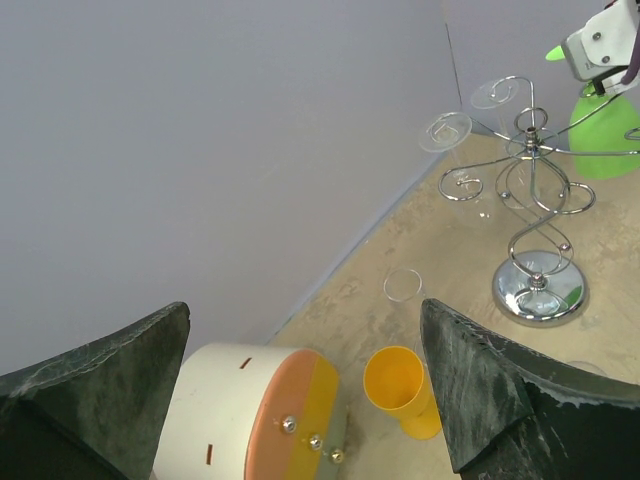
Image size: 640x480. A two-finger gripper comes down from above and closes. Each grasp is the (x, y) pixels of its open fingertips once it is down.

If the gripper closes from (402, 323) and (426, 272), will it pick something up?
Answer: Yes

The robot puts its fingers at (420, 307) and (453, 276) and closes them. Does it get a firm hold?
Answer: No

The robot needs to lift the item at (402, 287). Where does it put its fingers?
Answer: [[384, 305], [431, 284]]

